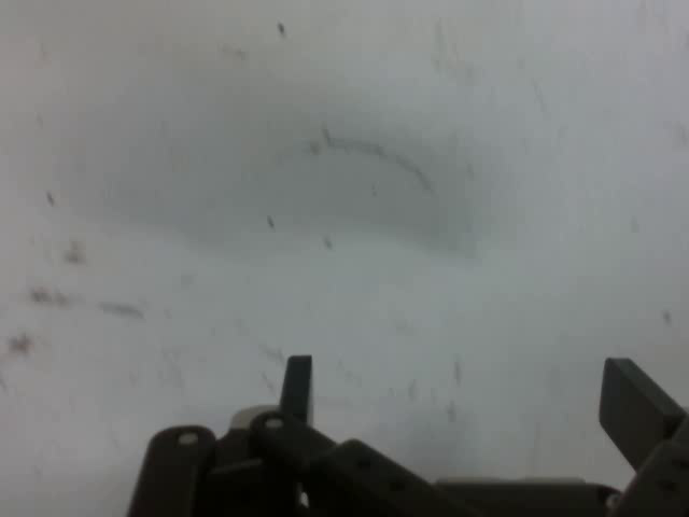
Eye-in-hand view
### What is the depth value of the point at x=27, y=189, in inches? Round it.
10 inches

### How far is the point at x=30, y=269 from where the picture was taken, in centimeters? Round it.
26 centimeters

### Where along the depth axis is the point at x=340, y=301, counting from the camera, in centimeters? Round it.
26 centimeters

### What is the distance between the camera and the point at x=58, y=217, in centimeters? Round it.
26 centimeters

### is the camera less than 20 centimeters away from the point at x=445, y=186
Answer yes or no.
no

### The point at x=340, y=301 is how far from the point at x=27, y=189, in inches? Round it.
5 inches

